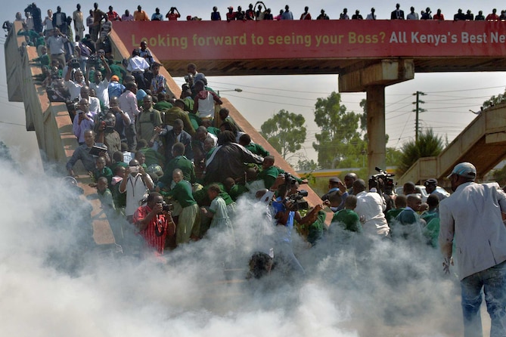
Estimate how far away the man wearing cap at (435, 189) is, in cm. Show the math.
Opposite edges: (426, 180), (442, 199)
Real span ≈ 32.4 cm
Apparent span = √((442 − 426)² + (199 − 180)²) = 25 px
Focal length ≈ 680 px
Distance = focal length × real span / apparent span = 680 × 32.4 / 25 = 881.3 cm
